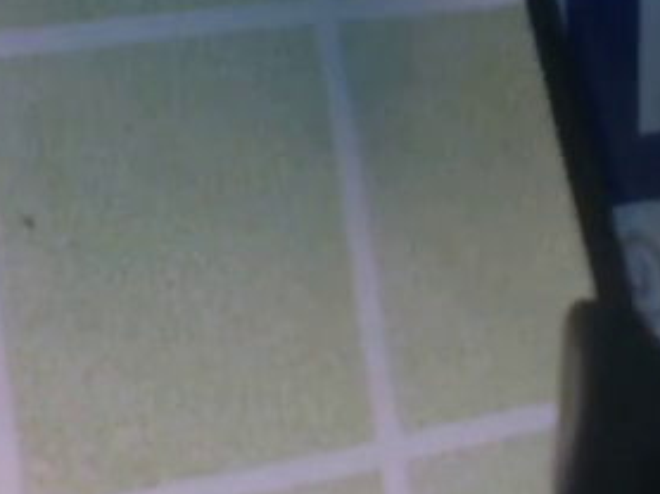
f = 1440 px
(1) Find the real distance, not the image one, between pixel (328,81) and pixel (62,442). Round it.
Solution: 2 inches
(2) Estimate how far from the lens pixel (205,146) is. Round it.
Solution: 6 inches
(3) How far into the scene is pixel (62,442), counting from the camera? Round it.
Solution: 6 inches
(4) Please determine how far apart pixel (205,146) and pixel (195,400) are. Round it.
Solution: 1 inch
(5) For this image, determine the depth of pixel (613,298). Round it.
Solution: 6 inches
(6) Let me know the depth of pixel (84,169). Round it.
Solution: 6 inches
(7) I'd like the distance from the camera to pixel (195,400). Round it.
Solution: 6 inches
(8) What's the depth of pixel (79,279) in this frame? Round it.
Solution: 6 inches
